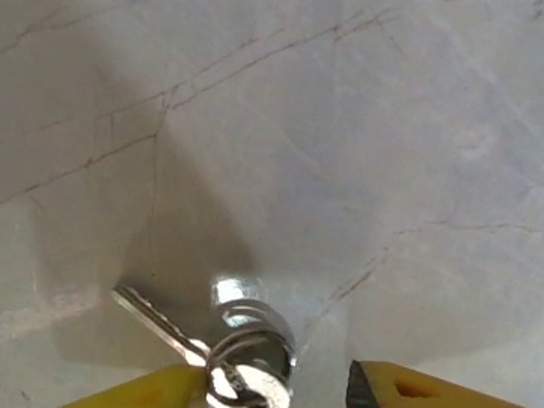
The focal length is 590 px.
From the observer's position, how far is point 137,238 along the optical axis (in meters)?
0.089

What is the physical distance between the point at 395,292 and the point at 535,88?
0.122 feet

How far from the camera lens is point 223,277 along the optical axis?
0.093 metres

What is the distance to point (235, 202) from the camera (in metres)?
0.087

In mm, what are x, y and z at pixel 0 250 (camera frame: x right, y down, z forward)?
(-41, 7, 90)

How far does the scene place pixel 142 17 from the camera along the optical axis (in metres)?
0.076

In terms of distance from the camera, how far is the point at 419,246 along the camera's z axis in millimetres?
91

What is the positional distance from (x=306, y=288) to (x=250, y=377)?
16mm

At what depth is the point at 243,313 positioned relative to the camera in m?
0.095

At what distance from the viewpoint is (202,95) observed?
8.0 cm

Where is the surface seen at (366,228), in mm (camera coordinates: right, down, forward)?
(14, 4, 90)

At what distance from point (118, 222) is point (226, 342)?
26mm

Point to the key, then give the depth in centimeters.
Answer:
(228, 351), 9.4 centimeters

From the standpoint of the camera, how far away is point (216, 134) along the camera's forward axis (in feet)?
0.272
